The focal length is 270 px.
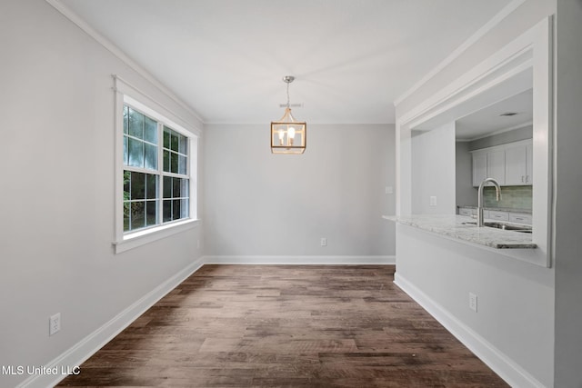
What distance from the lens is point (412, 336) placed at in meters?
2.37

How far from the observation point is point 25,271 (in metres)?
1.57

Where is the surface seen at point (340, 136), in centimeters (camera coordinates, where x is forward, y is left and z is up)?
(476, -86, 99)

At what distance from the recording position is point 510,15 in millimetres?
1794

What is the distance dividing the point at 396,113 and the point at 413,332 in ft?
9.00

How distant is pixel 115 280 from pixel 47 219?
0.90 m

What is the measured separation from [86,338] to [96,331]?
4.2 inches

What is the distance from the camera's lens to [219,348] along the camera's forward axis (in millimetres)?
2188

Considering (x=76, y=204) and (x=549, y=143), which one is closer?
(x=549, y=143)

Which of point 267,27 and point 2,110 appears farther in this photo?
point 267,27

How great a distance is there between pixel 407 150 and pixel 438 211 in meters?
0.88

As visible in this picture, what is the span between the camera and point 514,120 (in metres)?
4.71

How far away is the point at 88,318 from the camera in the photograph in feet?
6.78

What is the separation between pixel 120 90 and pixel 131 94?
175 millimetres

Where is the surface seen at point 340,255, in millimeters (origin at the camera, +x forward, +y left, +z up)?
(4781, -864, -1078)

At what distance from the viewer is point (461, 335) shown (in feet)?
7.58

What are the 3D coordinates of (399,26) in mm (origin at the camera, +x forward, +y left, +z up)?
(2033, -805, 1240)

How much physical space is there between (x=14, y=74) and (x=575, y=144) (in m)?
3.06

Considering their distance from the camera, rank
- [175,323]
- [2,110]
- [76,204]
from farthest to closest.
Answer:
[175,323]
[76,204]
[2,110]

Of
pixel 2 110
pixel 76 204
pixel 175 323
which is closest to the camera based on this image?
pixel 2 110

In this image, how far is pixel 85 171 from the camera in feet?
6.69

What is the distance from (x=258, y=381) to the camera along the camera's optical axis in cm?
181
